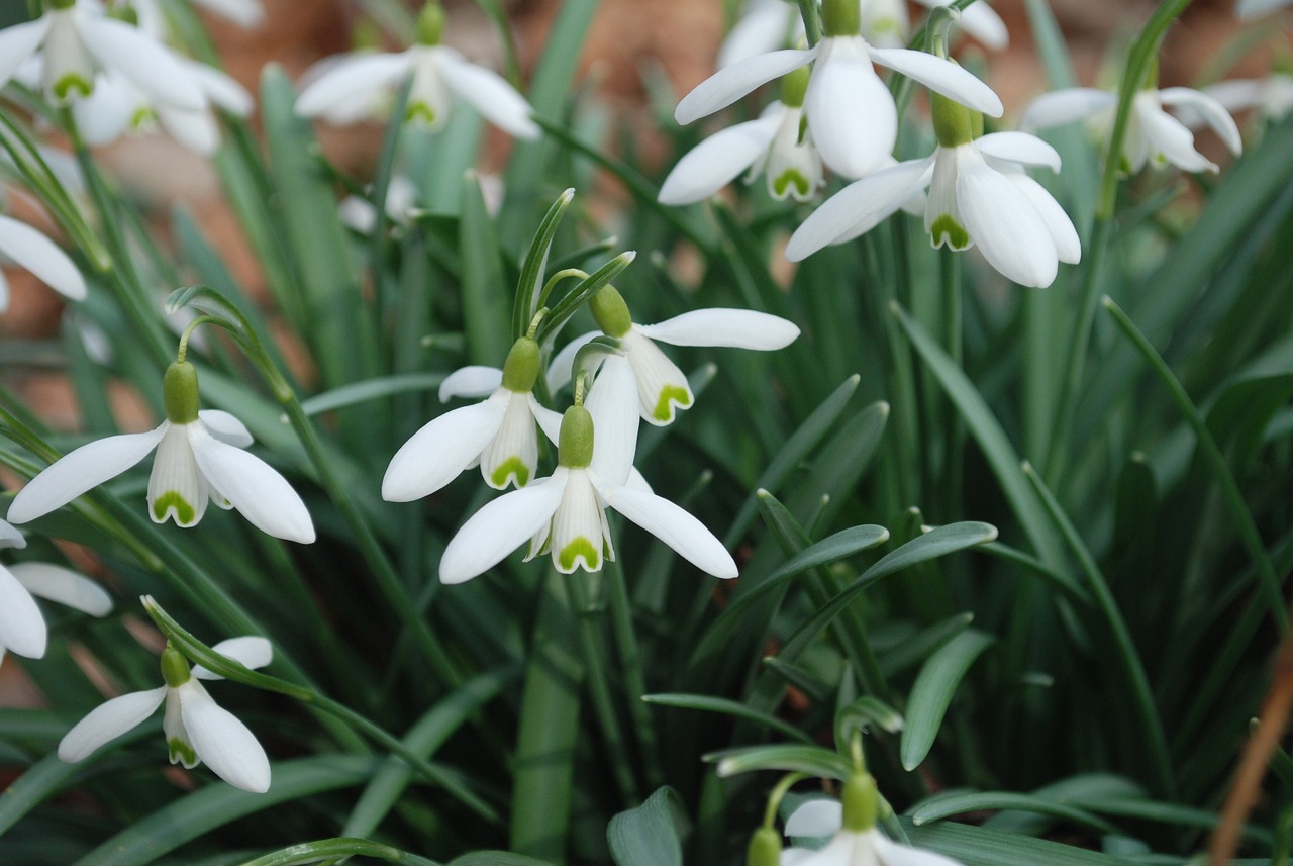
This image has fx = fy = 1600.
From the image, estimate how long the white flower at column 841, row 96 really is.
The maximum extent of the white flower at column 841, row 96 is roughly 3.8 centimeters.
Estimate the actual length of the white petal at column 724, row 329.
Lengthwise, the white petal at column 724, row 329 comes in at around 2.1 centimeters.
